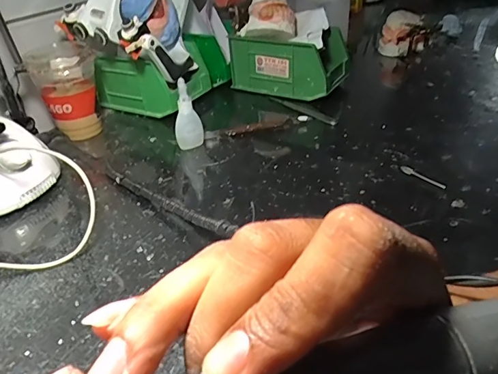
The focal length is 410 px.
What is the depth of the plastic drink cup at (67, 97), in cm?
56.7
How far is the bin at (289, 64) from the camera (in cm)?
66.6
